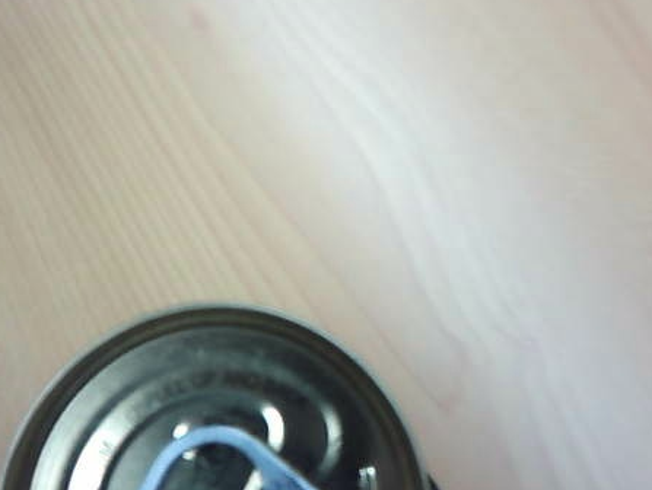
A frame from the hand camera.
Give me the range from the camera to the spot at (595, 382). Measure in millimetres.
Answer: Approx. 224 mm.
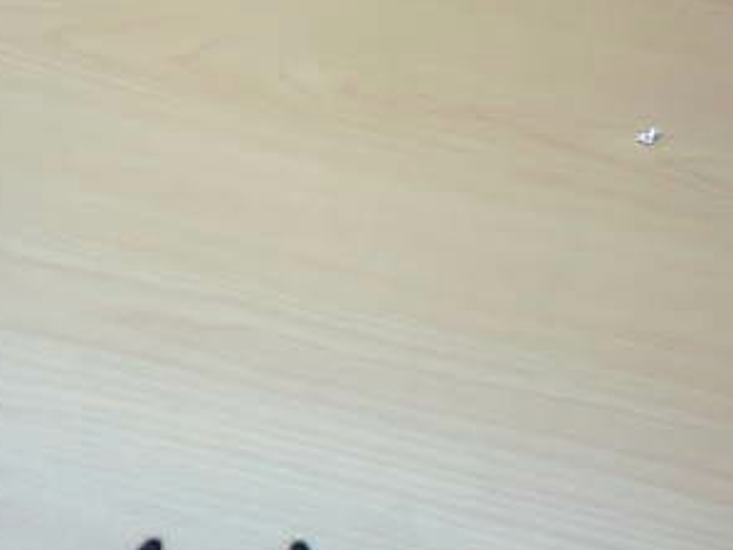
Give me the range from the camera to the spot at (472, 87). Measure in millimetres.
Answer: Approx. 629 mm.
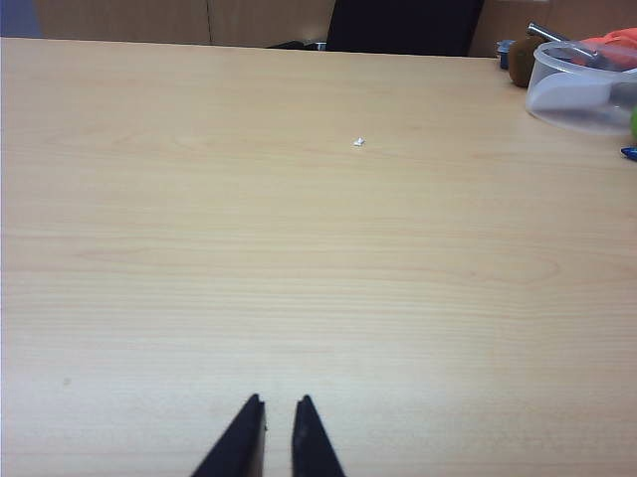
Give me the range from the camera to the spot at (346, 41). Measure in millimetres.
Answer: Approx. 1335 mm.
